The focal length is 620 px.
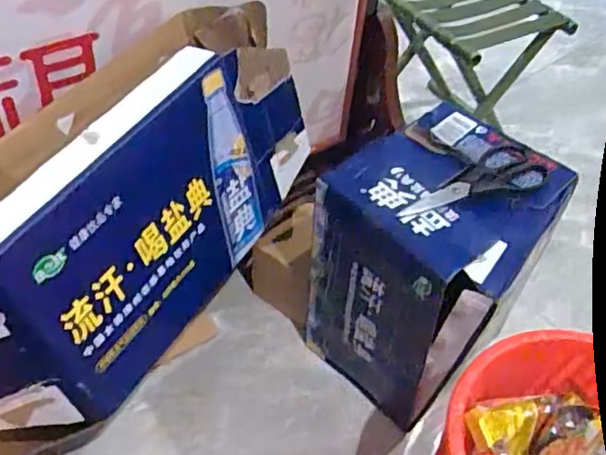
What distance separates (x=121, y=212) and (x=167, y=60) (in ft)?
0.566

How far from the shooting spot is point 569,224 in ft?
3.965

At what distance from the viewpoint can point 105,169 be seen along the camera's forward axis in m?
0.574

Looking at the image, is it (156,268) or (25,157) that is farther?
(156,268)

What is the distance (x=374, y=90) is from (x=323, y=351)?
0.410 meters

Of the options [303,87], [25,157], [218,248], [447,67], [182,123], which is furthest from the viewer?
[447,67]

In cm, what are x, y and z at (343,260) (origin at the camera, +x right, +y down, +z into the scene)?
(4.9, 4.0, 74.4)

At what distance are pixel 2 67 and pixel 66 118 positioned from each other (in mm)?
75

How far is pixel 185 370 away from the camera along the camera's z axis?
35.32 inches

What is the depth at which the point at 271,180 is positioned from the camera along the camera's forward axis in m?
0.841

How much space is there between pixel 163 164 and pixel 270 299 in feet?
1.296

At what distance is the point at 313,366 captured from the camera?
913 mm

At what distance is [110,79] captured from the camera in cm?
61.1

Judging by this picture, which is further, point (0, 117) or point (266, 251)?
point (266, 251)

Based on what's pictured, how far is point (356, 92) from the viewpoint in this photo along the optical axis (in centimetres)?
97.6

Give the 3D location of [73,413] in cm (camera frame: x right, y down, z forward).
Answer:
(-23.2, 18.8, 62.7)

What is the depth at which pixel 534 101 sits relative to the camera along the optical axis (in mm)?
1518

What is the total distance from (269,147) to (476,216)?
0.916 feet

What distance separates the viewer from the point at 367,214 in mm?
677

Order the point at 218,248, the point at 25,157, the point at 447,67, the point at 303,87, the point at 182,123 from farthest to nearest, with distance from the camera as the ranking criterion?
the point at 447,67 > the point at 303,87 > the point at 218,248 > the point at 182,123 > the point at 25,157

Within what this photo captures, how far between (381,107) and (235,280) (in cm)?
36.5

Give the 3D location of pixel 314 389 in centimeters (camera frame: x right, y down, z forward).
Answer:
(1.6, 23.2, 89.0)
